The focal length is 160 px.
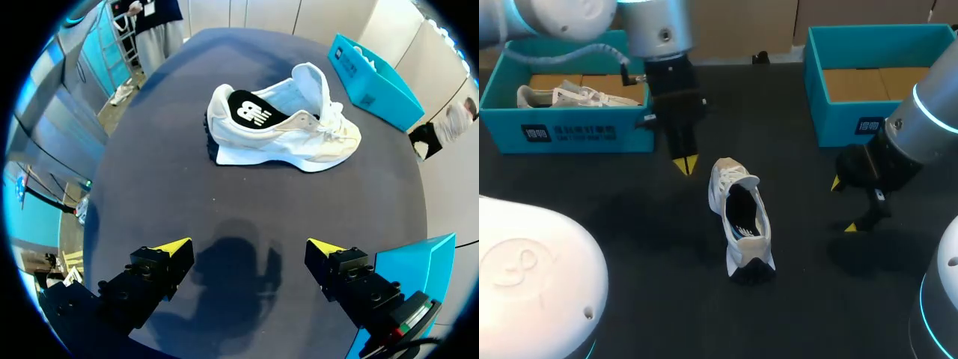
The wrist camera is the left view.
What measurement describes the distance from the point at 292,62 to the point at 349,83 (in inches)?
7.88

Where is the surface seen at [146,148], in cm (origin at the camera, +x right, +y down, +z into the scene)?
(-21.1, -7.2, 26.6)

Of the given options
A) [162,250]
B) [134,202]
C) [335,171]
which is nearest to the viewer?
[162,250]

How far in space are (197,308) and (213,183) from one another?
214mm

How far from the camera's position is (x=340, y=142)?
222mm

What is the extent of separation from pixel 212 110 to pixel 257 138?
0.070 meters

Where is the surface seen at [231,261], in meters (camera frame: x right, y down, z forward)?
(-0.027, 0.116, 0.216)

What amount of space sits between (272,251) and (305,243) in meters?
0.056

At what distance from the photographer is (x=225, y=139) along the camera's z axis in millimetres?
209

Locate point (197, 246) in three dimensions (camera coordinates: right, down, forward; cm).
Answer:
(-8.1, 9.6, 21.9)

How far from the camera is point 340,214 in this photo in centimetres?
24.8

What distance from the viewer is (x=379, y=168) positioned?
292 mm

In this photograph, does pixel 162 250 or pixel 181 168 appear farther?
pixel 181 168

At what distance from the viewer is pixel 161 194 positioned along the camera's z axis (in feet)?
0.788

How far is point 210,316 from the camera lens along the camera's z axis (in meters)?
0.181

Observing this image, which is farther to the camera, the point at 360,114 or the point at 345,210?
the point at 360,114

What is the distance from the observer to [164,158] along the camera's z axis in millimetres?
261

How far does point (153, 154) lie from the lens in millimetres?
262

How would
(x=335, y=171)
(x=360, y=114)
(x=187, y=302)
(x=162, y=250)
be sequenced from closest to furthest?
(x=162, y=250), (x=187, y=302), (x=335, y=171), (x=360, y=114)

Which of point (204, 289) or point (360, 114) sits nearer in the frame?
point (204, 289)

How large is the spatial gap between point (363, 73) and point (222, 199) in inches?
19.43

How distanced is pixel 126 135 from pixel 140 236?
23.7 centimetres

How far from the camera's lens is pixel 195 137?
27.8 centimetres
